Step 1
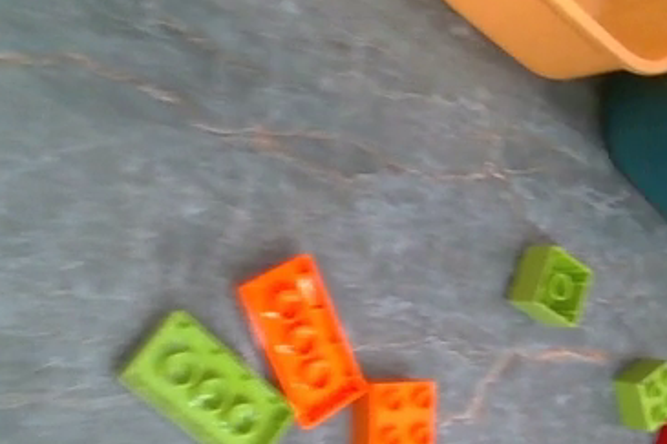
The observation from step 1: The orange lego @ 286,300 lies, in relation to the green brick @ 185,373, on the right side of it in the image.
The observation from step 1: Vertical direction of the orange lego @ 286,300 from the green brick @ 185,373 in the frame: up
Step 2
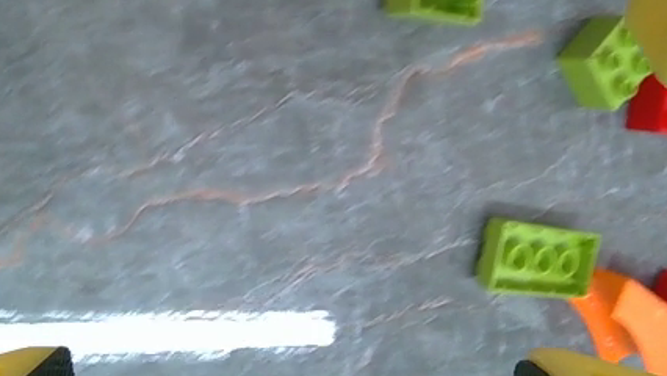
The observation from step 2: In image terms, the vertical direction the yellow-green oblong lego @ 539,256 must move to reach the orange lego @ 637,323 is down.
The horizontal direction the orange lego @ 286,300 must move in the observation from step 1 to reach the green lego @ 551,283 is right.
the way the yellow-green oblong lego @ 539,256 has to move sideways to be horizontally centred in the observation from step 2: left.
